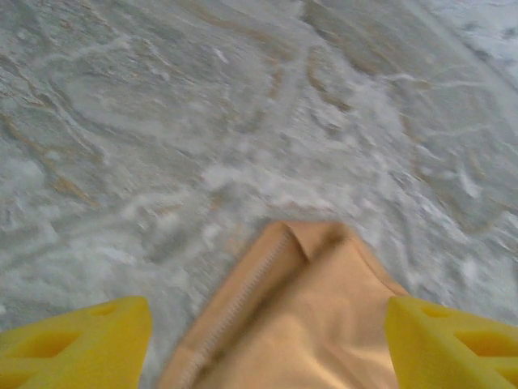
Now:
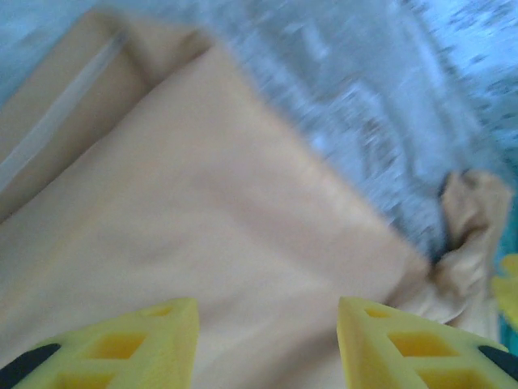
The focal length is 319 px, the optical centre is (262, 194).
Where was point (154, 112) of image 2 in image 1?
[348, 246]
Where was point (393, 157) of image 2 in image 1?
out of view
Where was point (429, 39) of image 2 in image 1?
out of view
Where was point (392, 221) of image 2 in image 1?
out of view
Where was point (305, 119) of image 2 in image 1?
[458, 248]
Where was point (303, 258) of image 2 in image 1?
hidden
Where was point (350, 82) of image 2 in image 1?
[501, 213]
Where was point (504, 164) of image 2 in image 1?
out of view
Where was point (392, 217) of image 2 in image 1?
out of view
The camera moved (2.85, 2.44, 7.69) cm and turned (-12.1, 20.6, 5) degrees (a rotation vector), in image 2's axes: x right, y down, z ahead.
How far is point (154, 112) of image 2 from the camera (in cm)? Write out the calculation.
Same point in image 1: (348, 246)
Lens distortion: small
Without the rotation = (348, 246) rotated by (12.1, -20.6, -5) degrees = (232, 175)
Shift in x = 232 - 154 = 78 px
Pixels from centre = 232 - 262 = -30 px
Depth = (focal length × move right - pixels from centre × move ahead) / shift = (319 × 2.85 - (-30) × 7.69) / 78 = (909.15 - (-230.7)) / 78 = 1139.85 / 78 = 14.6 cm
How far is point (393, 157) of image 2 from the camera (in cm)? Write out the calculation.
Same point in image 1: out of view, so can't triangulate
Depth by eye ≈ 27.0 cm
